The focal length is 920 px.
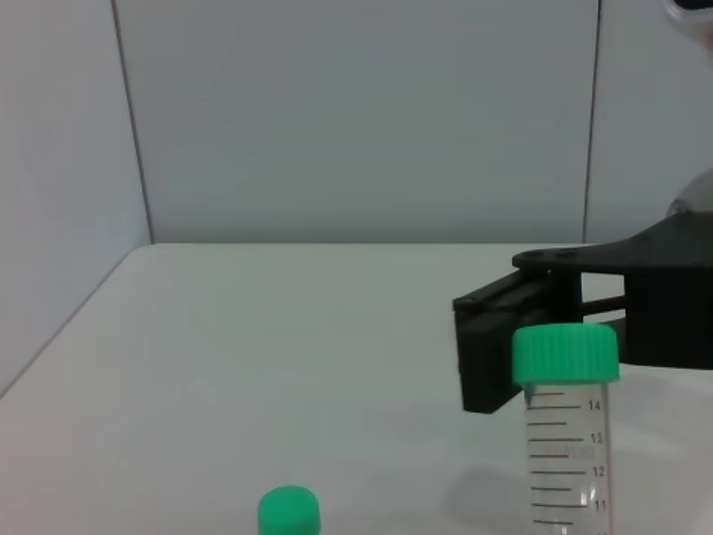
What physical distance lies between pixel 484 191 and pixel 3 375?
1.338 feet

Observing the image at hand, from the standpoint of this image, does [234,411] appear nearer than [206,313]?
Yes

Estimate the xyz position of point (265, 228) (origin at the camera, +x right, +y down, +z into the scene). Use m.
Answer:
(-0.082, -0.034, 0.820)

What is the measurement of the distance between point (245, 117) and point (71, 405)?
30.2 cm

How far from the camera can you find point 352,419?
1.829 feet

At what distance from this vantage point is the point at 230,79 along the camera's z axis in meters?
0.764

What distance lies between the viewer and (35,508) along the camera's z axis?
49.1 cm

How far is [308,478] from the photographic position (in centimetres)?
50.8

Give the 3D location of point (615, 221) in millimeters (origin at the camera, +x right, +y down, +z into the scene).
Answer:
(219, -39, 783)

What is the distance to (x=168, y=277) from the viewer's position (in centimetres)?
75.2

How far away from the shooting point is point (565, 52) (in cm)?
72.6

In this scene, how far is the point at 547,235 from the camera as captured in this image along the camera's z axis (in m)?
0.795

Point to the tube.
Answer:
(565, 516)

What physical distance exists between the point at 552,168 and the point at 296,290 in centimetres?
23.7

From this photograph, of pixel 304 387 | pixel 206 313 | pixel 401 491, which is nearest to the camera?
pixel 401 491

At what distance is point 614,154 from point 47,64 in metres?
0.441

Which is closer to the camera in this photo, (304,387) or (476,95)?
(304,387)

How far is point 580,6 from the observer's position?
710 millimetres
